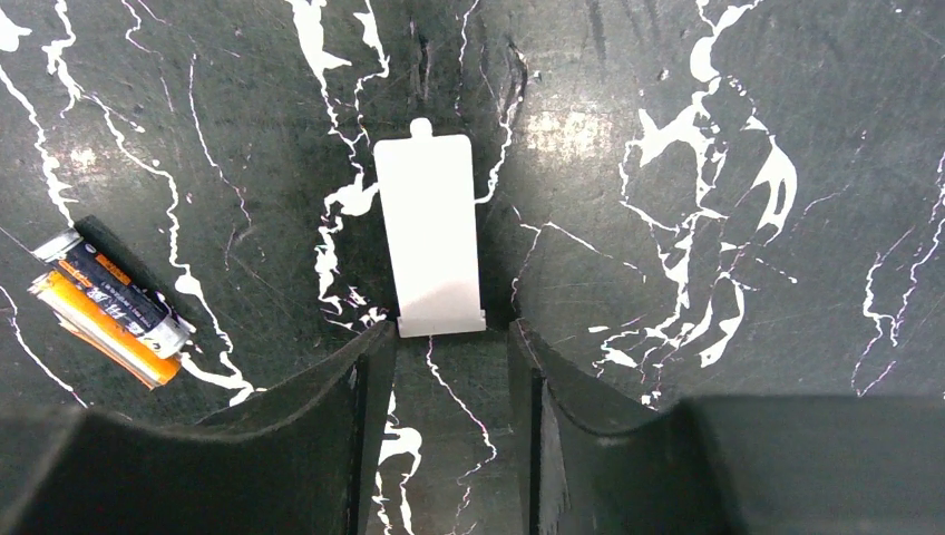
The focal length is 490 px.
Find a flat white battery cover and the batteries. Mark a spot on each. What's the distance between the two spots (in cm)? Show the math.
Flat white battery cover: at (429, 229), depth ≈ 13.0 cm
Batteries: at (106, 303), depth ≈ 12.9 cm
Difference across the image ≈ 9.0 cm
Depth difference = 13.0 - 12.9 = 0.1 cm
Total distance = sqrt(difference across the image^2 + depth difference^2) = sqrt(9.0^2 + 0.1^2) = 9.0 cm
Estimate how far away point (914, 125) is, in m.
0.13
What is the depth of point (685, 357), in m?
0.17
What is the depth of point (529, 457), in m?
0.10
